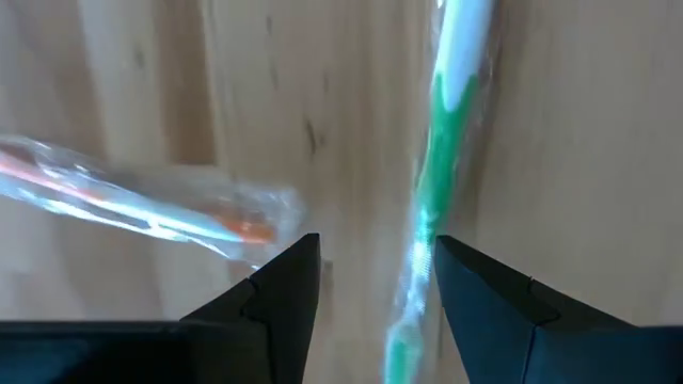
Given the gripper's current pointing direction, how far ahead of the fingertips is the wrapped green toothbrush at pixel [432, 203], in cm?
Approx. 2.3 centimetres
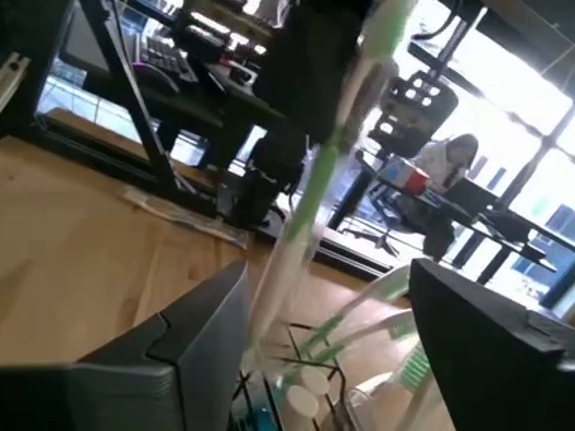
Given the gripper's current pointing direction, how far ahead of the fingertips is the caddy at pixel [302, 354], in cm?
Approx. 14.5 centimetres
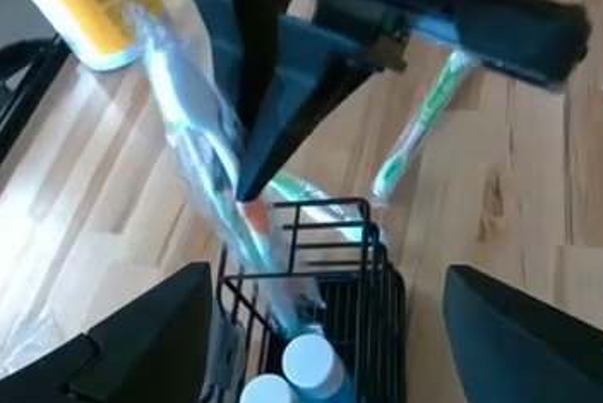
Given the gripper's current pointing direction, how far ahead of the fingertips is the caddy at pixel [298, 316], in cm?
Approx. 16.0 centimetres
